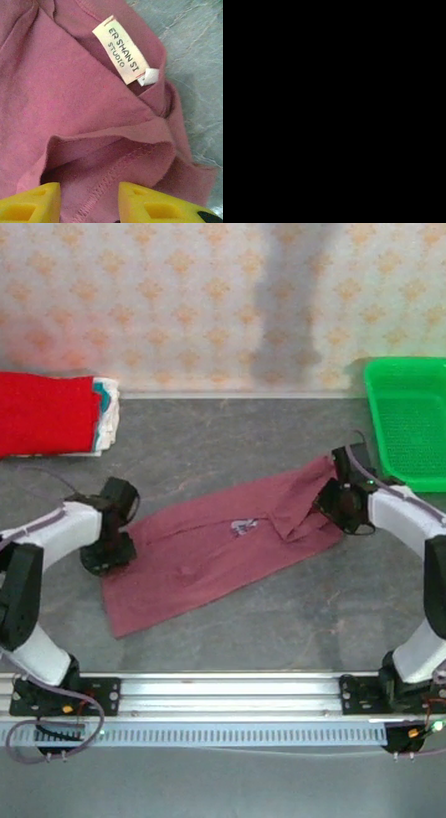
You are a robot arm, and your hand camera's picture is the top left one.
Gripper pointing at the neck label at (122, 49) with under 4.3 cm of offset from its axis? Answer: No
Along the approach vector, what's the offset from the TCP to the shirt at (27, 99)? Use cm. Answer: About 7.2 cm
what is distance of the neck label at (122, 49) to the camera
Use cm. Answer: About 11.9 cm
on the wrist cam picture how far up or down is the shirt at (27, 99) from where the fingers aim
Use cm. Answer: Up by 2.0 cm
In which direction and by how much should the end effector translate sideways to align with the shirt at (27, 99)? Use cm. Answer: Left by 4.7 cm
